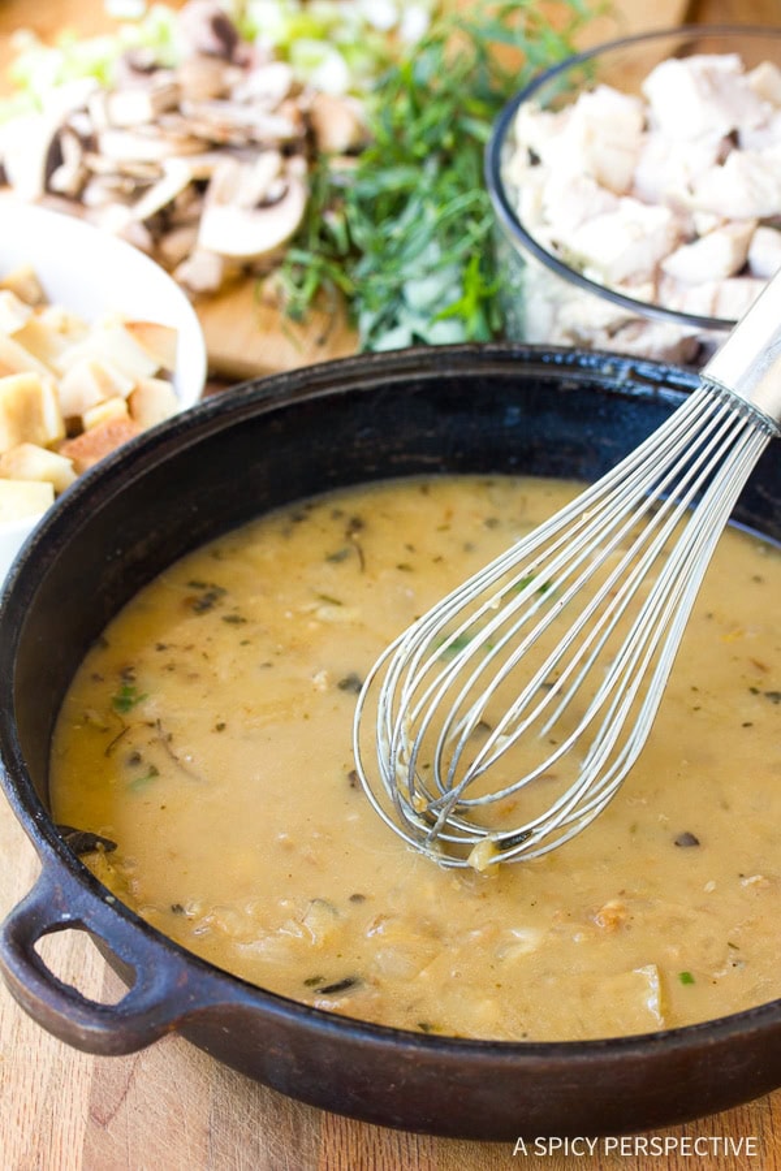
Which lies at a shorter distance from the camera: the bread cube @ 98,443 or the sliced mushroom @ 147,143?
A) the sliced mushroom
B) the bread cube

B

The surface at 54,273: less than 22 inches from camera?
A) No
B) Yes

A

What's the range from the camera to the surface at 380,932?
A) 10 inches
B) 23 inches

B

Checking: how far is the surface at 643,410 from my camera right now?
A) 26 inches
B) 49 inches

A

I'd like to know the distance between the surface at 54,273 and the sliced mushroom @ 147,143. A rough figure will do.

3 inches

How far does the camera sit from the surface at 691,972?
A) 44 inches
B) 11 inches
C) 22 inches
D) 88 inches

C

